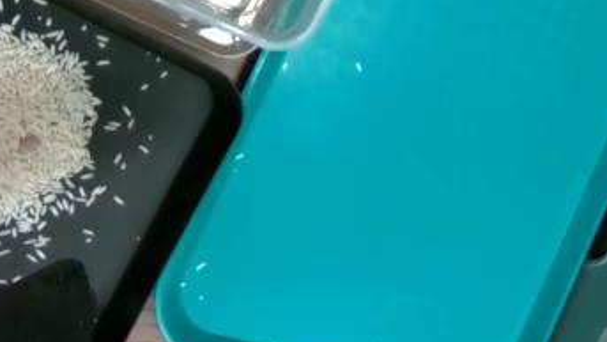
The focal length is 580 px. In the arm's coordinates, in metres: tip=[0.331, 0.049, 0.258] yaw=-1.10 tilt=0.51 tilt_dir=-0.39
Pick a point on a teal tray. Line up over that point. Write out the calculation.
Teal tray: pixel (365, 282)
Where the gripper would land: (193, 90)
Offset right in the image ≈ 0.112 m
Offset up in the image ≈ -0.140 m
Image right, in the arm's axes = (cos(yaw), sin(yaw)) = (cos(-1.10), sin(-1.10)) = (0.454, -0.891)
Image up, in the arm's axes = (-sin(yaw), cos(yaw)) = (0.891, 0.454)
Move = offset right × image right + offset up × image up = 0.112 × (0.454, -0.891) + (-0.140) × (0.891, 0.454) = (-0.074, -0.163) m
New position = tip + move = (0.331, 0.049) + (-0.074, -0.163) = (0.257, -0.114) m
Distance to move = √((-0.074)² + (-0.163)²) = 0.179 m
Lined up already (within 0.02 m)? 0.179 ≥ 0.02, so no
